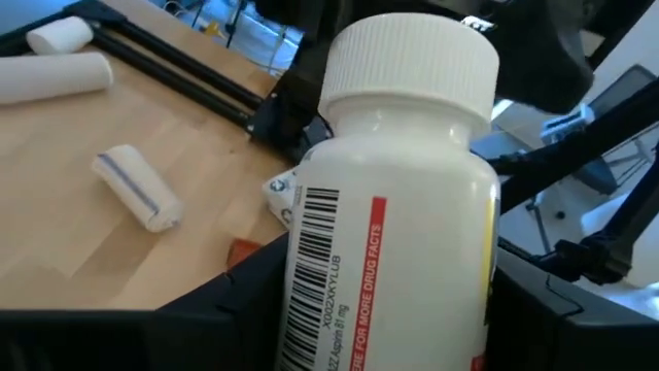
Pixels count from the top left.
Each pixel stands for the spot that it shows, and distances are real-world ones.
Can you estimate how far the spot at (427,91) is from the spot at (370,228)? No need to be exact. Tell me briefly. Around 3 centimeters.
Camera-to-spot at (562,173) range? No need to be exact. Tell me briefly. Roughly 48 centimeters.
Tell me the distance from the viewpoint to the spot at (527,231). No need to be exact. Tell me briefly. 245 centimeters.
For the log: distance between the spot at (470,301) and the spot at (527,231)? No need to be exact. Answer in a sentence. I get 278 centimeters.
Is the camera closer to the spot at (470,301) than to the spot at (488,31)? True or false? True
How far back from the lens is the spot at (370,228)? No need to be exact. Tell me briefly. About 7 centimeters from the camera.
